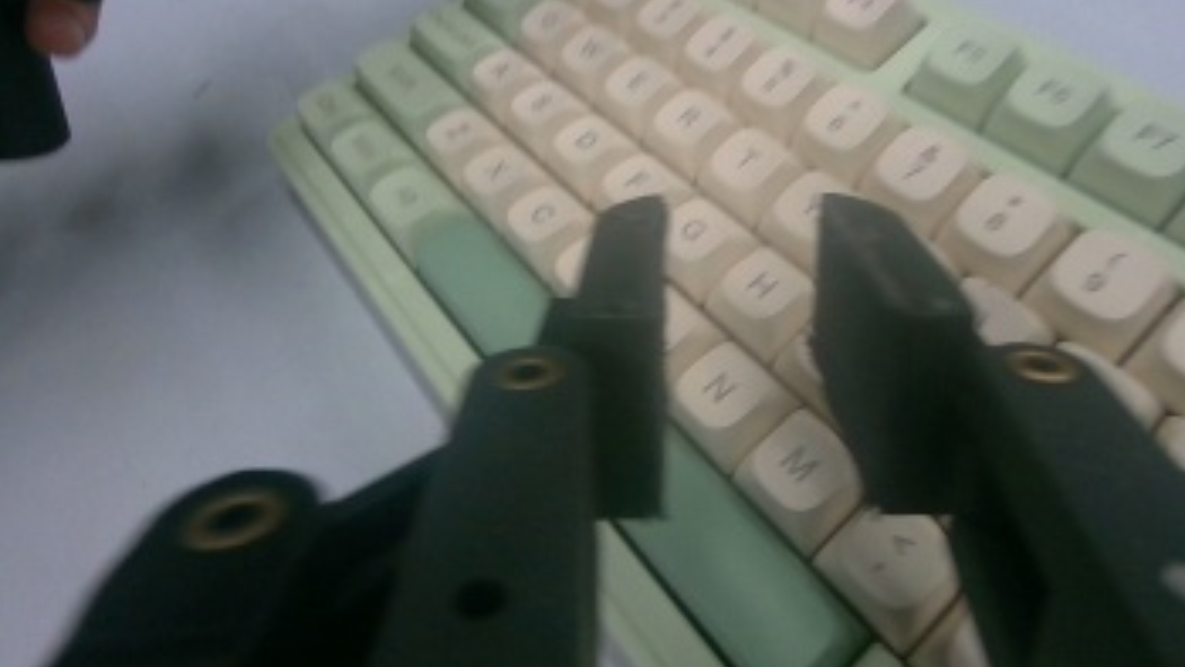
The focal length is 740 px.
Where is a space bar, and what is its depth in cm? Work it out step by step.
Position in the image: (753, 594)
Endpoints: (691, 610), (773, 534)
Span in the image = √((773 - 691)² + (610 - 534)²) = 112 px
True span ≈ 1.7 cm
Distance from the camera = focal length · true span / span in the image = 740 · 1.7 / 112 = 11.2 cm
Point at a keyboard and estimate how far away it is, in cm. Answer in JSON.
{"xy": [678, 55], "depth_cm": 17.6}
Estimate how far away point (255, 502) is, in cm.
6.0
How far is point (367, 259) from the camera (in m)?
0.17
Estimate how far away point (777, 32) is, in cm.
17.5
